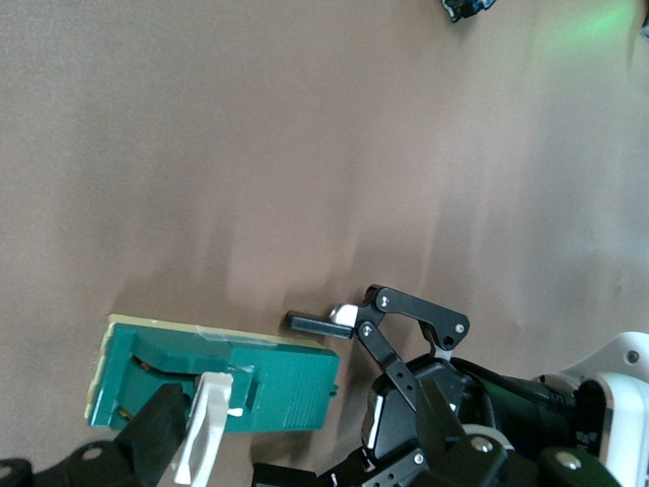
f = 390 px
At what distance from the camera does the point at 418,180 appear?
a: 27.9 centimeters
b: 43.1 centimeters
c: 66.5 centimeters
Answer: a
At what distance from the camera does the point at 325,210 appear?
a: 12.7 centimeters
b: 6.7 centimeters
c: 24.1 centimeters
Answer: c
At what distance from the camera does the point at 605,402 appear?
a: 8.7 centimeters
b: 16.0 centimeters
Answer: b
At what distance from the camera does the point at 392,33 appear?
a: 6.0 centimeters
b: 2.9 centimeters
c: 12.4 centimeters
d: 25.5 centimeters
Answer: d
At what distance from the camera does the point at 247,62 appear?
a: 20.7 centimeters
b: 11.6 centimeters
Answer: a
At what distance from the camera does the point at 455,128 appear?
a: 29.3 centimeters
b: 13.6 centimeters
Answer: a
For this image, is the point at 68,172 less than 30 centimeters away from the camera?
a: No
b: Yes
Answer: b
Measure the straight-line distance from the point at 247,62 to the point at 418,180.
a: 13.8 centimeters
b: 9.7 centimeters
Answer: a
